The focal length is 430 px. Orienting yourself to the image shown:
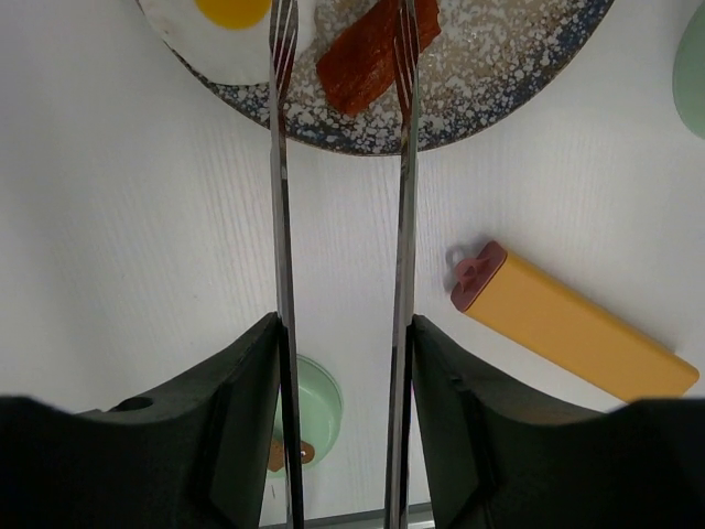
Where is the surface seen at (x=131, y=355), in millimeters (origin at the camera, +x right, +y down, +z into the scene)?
(-160, 62, 306)

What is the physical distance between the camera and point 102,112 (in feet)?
0.792

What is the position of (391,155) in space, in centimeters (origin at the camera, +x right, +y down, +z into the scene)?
(2.1, -6.4, 24.5)

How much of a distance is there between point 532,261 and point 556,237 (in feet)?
0.075

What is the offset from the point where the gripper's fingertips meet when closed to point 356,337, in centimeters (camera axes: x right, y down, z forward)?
(0.4, 3.1, 16.6)

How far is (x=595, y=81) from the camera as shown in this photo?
0.256 m

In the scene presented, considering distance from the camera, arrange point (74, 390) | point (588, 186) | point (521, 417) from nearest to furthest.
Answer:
point (521, 417) → point (588, 186) → point (74, 390)

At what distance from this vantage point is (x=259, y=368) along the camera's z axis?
105mm

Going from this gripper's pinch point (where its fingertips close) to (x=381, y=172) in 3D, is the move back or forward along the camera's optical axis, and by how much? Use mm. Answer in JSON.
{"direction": "forward", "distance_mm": 119}

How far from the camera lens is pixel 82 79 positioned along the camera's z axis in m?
0.234

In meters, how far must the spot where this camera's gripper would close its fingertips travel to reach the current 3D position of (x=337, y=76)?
0.145

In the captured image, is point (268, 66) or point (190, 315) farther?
point (190, 315)

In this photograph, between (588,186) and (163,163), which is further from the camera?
(588,186)

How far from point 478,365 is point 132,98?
0.787 feet

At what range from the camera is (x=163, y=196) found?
26.3cm

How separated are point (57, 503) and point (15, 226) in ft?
0.959

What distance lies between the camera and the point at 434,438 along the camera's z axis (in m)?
0.108

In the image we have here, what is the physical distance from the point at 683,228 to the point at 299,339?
28.5 cm

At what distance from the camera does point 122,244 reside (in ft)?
0.896

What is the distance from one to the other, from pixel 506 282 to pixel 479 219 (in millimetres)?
45

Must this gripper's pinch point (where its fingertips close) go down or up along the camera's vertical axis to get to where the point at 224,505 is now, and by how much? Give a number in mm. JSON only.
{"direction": "down", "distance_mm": 24}

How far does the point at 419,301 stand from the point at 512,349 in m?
0.089

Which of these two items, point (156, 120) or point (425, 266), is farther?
point (425, 266)

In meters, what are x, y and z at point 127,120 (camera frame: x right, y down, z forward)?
(-0.130, -0.085, 0.244)

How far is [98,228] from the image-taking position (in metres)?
0.268

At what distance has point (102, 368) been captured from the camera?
0.308m

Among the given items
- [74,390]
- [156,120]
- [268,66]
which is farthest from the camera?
[74,390]
